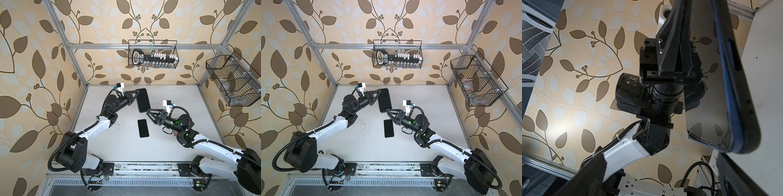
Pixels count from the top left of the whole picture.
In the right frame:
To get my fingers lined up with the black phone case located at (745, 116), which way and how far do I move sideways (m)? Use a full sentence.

The lateral shift required before the jaws line up with the black phone case located at (745, 116) is 0.045 metres to the right.

